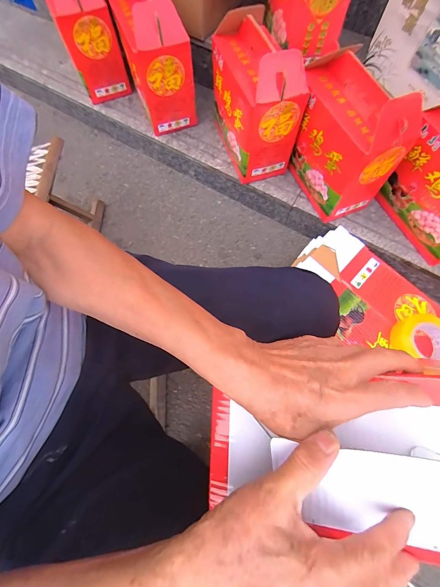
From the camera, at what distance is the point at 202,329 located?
25.3cm

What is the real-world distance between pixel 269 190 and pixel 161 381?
2.004 ft

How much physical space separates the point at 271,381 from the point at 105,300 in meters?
0.16

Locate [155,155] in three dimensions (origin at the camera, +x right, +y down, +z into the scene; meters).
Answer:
(-0.230, -0.498, 0.994)

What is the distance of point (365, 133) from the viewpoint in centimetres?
57.4

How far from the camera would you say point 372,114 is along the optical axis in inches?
22.97

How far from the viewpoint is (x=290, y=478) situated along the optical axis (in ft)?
0.69

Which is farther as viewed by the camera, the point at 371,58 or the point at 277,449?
the point at 371,58

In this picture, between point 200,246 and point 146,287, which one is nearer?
point 146,287

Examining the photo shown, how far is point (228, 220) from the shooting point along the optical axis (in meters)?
0.93

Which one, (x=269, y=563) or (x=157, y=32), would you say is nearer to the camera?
(x=269, y=563)

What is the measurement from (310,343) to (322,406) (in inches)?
2.35

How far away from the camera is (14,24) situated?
115.9 cm

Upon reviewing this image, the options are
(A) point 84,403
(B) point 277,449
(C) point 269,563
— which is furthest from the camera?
(A) point 84,403

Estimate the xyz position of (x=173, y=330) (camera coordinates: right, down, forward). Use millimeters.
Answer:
(-40, 31, 248)

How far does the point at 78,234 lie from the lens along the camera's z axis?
10.08 inches

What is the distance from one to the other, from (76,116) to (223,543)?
1.34 meters

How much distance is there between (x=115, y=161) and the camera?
1016mm

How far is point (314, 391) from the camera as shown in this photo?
0.763 ft

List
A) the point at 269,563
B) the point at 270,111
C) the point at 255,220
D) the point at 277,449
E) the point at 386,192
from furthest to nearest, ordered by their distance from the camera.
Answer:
the point at 255,220
the point at 386,192
the point at 270,111
the point at 277,449
the point at 269,563

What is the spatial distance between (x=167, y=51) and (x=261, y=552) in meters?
0.93

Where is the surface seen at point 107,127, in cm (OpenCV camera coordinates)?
(-41.7, -61.6, 101.6)

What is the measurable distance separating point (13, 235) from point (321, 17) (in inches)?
35.97
